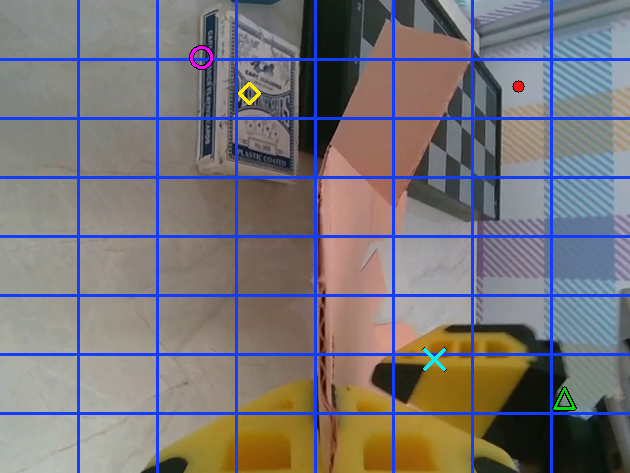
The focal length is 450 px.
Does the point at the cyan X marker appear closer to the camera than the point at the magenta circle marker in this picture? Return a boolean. true
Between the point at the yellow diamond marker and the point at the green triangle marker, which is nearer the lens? the point at the yellow diamond marker
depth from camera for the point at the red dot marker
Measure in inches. around 26.8 inches
